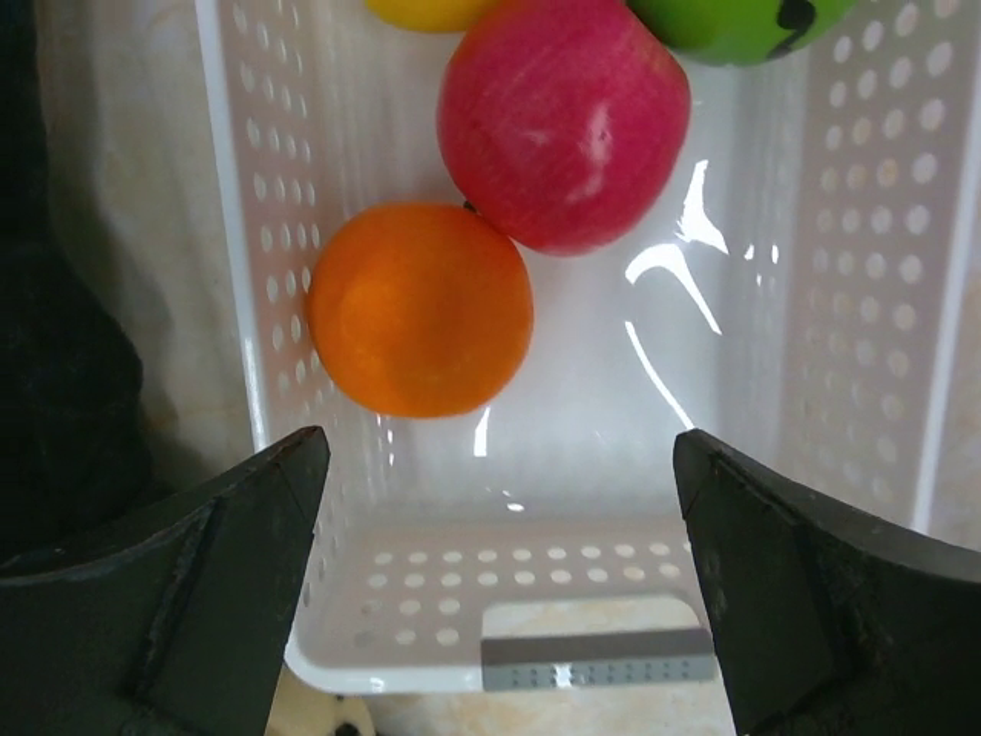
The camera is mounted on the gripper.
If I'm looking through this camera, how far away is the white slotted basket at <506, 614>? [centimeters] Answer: 22.0
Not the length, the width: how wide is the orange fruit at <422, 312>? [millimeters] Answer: 75
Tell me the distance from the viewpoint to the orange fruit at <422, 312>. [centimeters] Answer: 17.9
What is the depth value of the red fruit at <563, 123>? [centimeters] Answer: 16.4
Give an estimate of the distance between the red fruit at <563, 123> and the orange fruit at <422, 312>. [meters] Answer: 0.067
